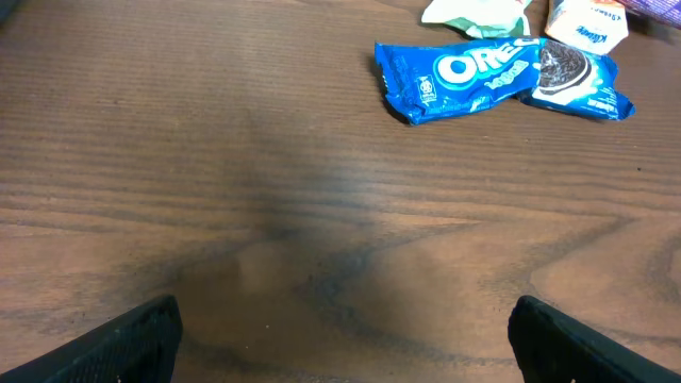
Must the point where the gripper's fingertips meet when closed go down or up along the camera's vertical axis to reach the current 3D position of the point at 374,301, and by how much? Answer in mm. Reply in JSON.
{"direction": "down", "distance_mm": 22}

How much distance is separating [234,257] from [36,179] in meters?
0.107

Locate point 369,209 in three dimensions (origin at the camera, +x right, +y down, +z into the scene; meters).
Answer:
(0.015, 0.009, 0.197)

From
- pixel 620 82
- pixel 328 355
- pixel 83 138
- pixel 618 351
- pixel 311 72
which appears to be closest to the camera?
pixel 618 351

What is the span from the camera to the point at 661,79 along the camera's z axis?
0.295 metres

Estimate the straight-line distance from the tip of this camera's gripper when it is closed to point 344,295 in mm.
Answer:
81

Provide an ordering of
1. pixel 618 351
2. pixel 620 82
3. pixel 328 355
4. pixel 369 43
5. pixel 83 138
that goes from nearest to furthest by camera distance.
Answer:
pixel 618 351 → pixel 328 355 → pixel 83 138 → pixel 369 43 → pixel 620 82

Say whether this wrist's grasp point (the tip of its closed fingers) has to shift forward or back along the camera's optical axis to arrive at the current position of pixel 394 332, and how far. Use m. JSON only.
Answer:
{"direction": "forward", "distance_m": 0.075}

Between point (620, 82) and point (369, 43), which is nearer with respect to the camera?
point (369, 43)

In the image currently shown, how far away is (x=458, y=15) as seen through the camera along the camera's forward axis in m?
0.257

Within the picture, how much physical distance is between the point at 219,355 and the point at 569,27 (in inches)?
13.19

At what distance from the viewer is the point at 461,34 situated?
0.273 meters

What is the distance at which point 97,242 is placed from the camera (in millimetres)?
164

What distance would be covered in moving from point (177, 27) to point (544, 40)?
0.249 m

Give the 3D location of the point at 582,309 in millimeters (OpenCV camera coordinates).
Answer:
(135, 66, 193)

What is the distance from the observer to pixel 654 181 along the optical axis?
24.3 centimetres

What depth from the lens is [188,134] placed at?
19.7 centimetres

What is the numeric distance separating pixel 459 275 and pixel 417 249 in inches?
1.04

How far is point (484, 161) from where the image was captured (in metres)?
0.225

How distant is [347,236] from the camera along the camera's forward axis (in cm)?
18.7

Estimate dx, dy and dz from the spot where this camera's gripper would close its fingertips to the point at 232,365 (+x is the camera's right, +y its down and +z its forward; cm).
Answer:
(-4.8, 4.3, 5.7)

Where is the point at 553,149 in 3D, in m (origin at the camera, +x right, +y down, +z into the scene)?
(0.148, -0.030, 0.240)

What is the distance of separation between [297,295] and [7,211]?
0.144 metres

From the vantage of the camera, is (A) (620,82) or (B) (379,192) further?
(A) (620,82)

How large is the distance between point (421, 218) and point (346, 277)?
0.185 feet

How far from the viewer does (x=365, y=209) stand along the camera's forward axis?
196 mm
